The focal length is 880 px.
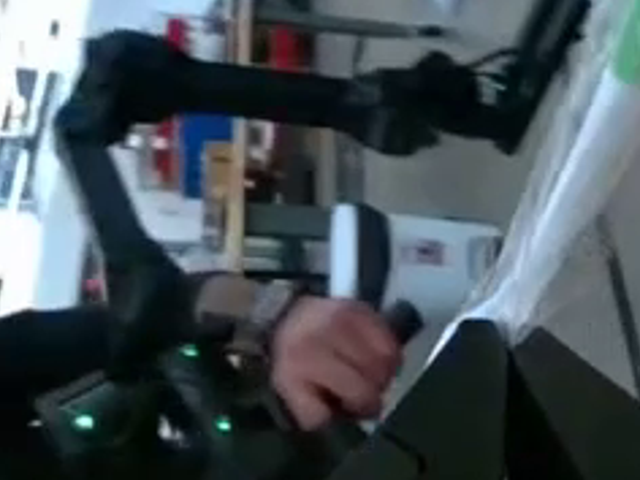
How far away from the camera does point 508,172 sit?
3303mm

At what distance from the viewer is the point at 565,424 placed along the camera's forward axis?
0.076 metres

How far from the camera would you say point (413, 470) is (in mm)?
68

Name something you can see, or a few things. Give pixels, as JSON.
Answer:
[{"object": "wrapped toothbrush", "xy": [541, 245]}, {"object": "person", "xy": [337, 353]}]

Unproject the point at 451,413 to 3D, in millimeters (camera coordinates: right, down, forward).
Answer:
(12, 15, 78)

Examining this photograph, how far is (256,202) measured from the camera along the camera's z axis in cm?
372.2

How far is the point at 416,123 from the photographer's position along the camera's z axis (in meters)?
0.836

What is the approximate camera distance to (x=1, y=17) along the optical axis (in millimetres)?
5418

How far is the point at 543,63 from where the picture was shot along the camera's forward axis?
0.805 metres

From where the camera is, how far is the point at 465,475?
6.7 centimetres
